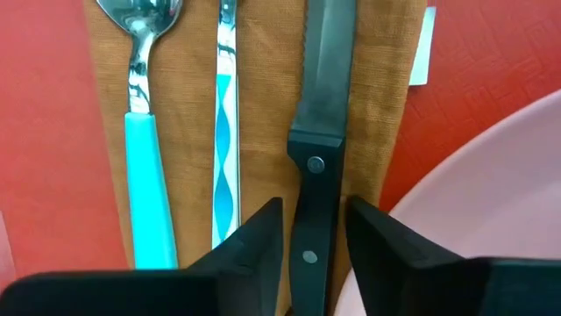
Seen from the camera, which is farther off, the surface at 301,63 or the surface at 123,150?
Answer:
The surface at 123,150, by depth.
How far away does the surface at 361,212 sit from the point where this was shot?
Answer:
It's roughly 0.086 m from the lens.
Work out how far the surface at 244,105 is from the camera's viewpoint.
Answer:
The camera is 0.102 m from the surface at 244,105.
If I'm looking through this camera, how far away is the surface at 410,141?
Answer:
About 0.106 m from the camera.
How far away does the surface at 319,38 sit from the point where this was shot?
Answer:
Approximately 0.088 m.
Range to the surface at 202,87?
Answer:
The depth is 0.103 m.
